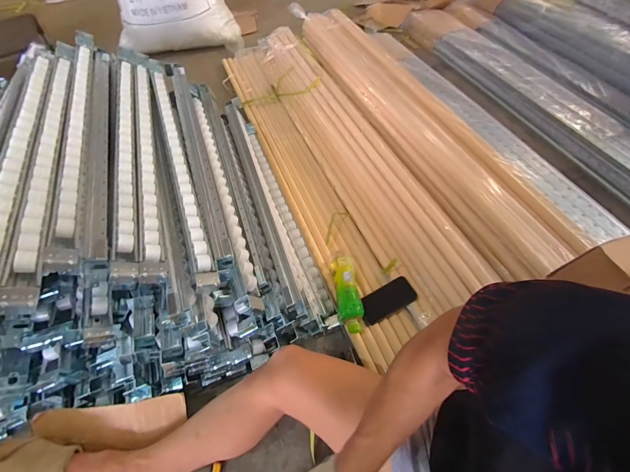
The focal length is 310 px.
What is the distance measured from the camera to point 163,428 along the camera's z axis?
2.179 feet

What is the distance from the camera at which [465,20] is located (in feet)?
5.162

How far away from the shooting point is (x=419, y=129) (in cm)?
103.6

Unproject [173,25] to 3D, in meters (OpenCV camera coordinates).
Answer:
(-0.732, -1.092, 1.605)

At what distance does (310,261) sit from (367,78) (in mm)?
829

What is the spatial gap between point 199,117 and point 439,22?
4.723 ft

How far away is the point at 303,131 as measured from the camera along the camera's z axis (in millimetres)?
1241

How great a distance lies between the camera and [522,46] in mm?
1448

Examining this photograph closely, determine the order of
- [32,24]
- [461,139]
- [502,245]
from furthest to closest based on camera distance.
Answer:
[32,24], [461,139], [502,245]

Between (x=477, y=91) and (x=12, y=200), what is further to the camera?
(x=477, y=91)

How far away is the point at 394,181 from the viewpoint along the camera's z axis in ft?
3.125

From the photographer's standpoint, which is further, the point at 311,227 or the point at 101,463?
the point at 311,227

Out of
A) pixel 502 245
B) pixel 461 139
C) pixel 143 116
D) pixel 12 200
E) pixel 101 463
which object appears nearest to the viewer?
pixel 12 200

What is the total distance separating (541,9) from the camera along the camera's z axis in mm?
1507

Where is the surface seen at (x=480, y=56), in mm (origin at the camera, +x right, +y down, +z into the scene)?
(756, -823, 1415)

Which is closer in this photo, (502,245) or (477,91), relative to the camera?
(502,245)

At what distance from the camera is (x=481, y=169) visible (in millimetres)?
925

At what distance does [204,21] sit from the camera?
1.627 metres

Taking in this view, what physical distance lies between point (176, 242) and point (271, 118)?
2.746 feet

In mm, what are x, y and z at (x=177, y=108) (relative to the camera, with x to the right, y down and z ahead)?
(-437, -408, 986)

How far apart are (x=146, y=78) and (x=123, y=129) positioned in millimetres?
314

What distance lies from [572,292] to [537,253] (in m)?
0.593

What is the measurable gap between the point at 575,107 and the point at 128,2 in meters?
2.058
